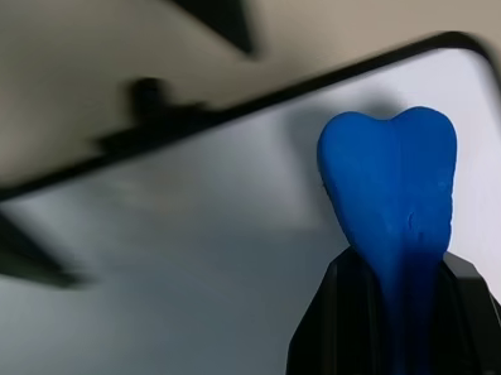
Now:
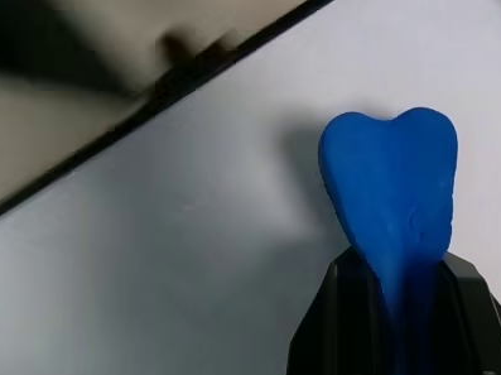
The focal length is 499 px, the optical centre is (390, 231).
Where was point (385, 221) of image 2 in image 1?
moved
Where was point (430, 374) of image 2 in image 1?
on the gripper
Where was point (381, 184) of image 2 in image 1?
moved
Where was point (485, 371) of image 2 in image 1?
on the gripper
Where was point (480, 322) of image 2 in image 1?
on the gripper
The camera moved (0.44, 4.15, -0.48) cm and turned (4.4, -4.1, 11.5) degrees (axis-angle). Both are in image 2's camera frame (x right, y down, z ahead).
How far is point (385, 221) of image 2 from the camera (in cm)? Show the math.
Match in image 1: it moved, so can't triangulate
Depth by eye ≈ 12.2 cm
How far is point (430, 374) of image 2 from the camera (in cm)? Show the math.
Match in image 1: it moves with the camera, so can't triangulate
Depth by eye ≈ 12.3 cm
